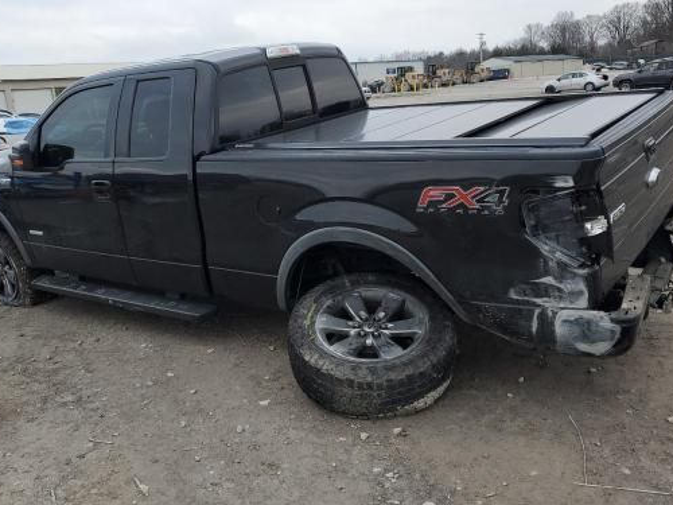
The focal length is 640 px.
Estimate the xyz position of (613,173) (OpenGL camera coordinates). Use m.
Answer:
(1.22, 0.35, -2.86)

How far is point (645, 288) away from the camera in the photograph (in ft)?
10.4

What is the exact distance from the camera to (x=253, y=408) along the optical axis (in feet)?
12.2

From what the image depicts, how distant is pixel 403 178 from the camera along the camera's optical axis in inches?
126

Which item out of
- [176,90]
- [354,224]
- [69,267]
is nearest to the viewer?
[354,224]

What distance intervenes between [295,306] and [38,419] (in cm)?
166

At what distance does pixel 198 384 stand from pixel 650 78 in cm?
3223

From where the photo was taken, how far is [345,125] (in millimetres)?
4570

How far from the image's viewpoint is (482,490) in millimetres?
2870

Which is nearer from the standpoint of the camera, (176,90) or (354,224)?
(354,224)

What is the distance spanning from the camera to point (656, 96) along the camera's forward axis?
4.17 meters

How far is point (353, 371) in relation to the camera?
11.1ft

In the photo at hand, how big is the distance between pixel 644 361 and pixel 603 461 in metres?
1.10

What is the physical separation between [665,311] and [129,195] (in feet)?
11.4

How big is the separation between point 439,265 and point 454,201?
1.14ft

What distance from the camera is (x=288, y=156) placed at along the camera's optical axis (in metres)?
3.59

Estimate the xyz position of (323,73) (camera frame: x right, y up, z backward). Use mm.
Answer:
(-101, 1401, -5032)

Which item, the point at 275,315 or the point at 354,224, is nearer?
the point at 354,224

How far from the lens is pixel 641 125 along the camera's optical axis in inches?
128

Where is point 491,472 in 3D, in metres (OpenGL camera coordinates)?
(0.72, -1.01, -2.99)

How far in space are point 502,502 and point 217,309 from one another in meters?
2.29

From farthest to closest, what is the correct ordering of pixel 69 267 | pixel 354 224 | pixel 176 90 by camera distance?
pixel 69 267
pixel 176 90
pixel 354 224

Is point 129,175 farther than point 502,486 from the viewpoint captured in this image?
Yes
